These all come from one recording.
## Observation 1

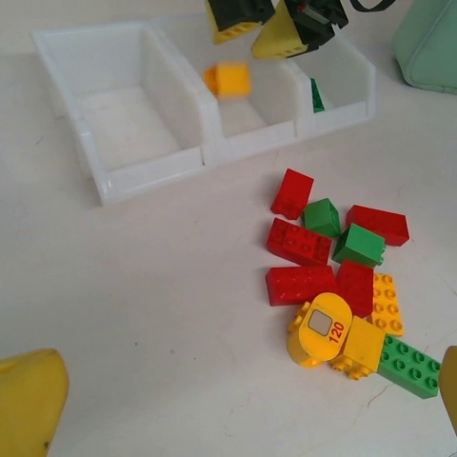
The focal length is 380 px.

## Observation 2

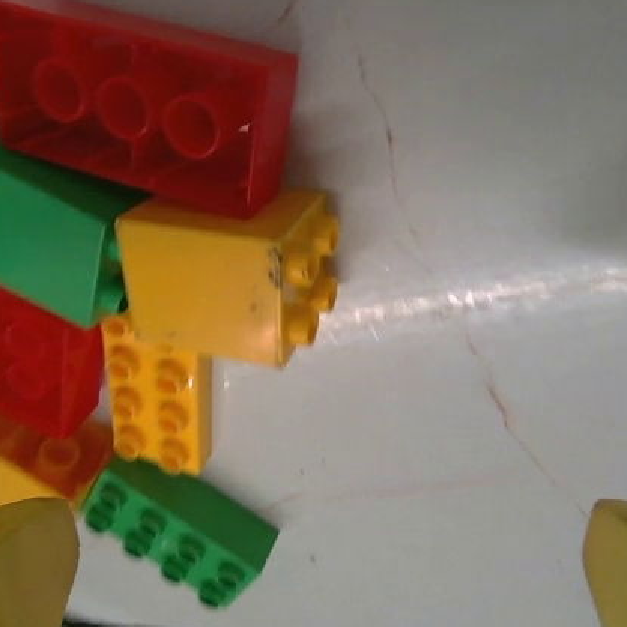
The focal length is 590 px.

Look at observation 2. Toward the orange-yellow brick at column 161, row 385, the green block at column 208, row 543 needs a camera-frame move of 1 centimeter to the left, 6 centimeters up and 2 centimeters back.
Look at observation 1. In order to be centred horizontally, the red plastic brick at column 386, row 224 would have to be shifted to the left.
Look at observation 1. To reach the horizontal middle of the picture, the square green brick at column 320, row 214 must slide left.
